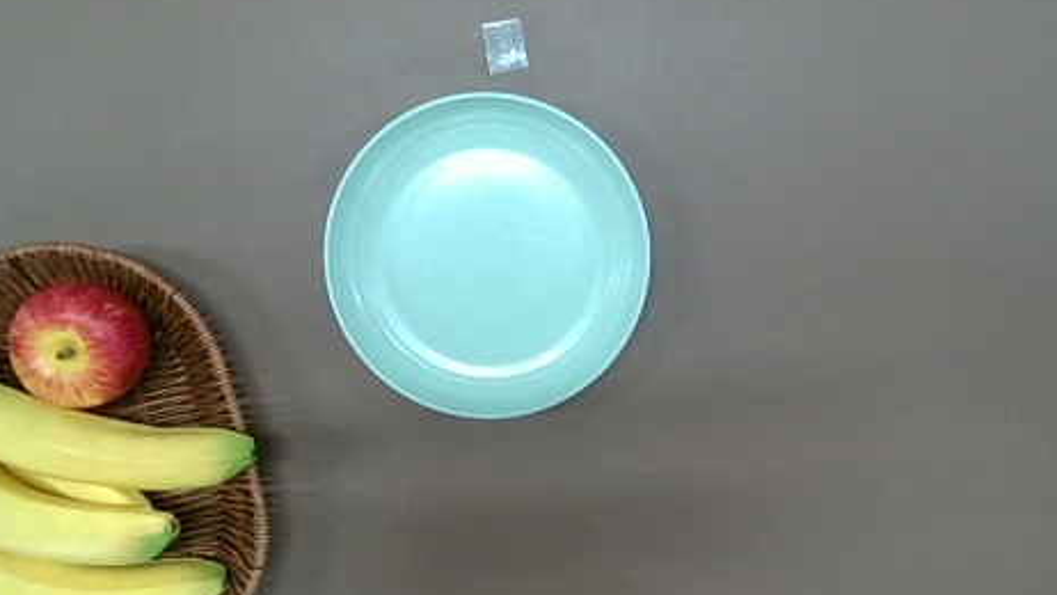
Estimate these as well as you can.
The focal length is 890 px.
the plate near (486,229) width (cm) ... 19.7
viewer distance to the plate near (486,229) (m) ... 0.554
